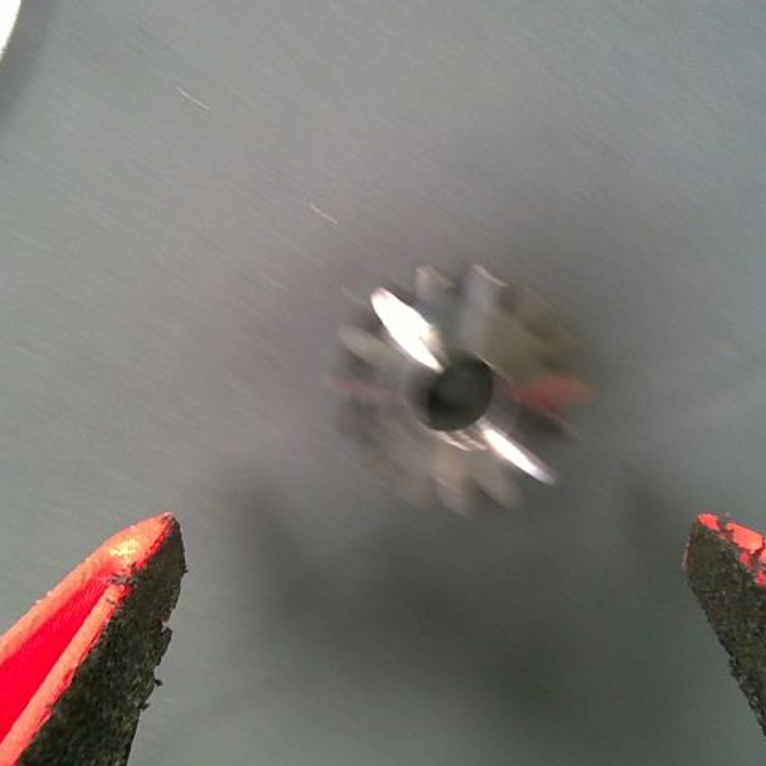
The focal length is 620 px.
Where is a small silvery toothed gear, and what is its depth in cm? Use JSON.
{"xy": [485, 342], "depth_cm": 11.4}
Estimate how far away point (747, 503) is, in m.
0.134
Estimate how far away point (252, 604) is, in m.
0.143
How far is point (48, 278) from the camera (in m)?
0.124
